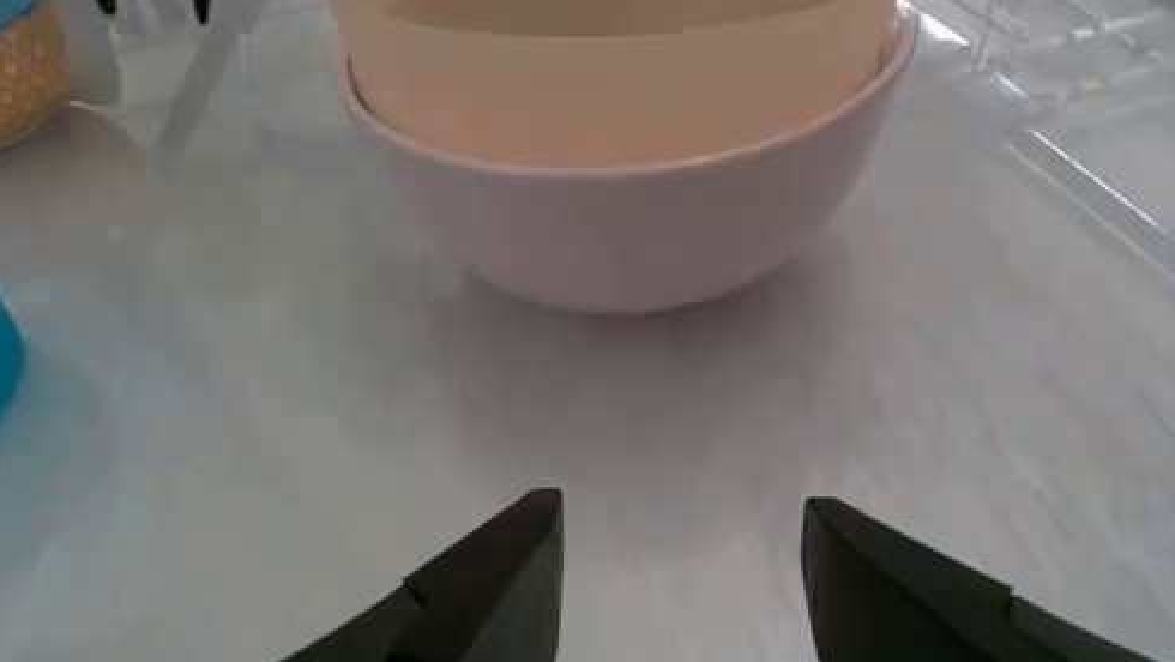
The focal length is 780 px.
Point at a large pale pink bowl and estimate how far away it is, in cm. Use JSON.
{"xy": [631, 221], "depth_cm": 20.8}
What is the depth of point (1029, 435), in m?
0.234
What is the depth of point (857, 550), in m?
0.086
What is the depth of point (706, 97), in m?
0.206
